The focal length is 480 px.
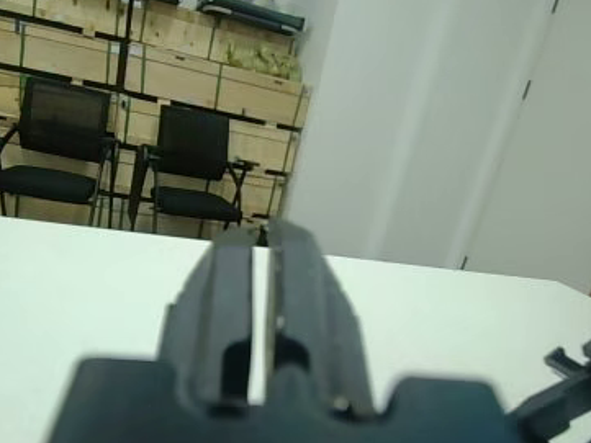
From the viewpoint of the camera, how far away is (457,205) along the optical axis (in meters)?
3.549

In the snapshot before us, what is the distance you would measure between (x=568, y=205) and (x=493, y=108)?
886 millimetres

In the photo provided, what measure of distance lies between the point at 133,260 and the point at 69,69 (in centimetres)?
253.2

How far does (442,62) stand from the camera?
328.2 cm

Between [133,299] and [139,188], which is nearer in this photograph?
[133,299]

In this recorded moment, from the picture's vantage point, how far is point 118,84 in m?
2.755

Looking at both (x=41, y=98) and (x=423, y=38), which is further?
(x=423, y=38)

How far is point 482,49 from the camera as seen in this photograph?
333.2cm

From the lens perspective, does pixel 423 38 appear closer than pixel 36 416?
No

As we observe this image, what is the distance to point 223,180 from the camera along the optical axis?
2918 mm

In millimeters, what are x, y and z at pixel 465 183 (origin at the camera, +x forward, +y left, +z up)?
(3522, -1172, 250)

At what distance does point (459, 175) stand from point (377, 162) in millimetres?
614

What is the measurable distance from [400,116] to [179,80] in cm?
141.8

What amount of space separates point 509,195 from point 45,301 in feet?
10.769

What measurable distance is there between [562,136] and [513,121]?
0.413 metres

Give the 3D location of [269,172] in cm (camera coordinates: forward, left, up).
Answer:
(312.0, 17.0, 30.8)

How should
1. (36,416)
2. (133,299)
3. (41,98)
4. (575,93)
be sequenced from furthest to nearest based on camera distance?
(575,93)
(41,98)
(133,299)
(36,416)

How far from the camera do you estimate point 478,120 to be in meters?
3.435

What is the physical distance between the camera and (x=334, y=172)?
325.1 centimetres

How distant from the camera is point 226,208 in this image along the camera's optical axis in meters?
2.576

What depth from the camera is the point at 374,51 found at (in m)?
3.146

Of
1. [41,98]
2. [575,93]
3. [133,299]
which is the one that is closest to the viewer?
[133,299]

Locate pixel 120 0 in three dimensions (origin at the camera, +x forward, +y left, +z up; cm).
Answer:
(273.1, 96.3, 120.4)
